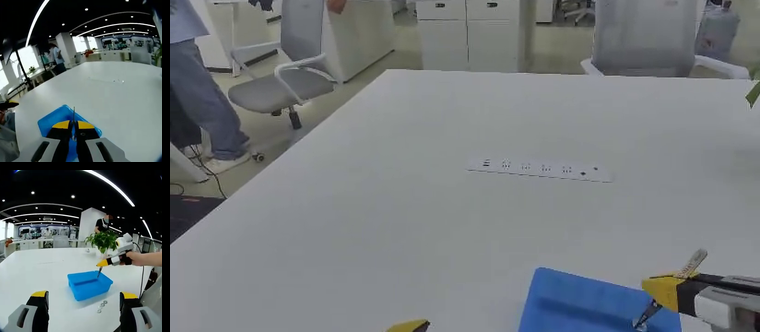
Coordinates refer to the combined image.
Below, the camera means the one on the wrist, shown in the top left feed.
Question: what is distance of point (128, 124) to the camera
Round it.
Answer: 16 centimeters

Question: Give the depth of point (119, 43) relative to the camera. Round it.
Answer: 394 centimeters

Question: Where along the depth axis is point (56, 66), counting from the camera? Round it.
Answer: 209 centimeters

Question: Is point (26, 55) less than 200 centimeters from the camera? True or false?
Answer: False

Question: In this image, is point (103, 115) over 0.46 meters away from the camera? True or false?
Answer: False

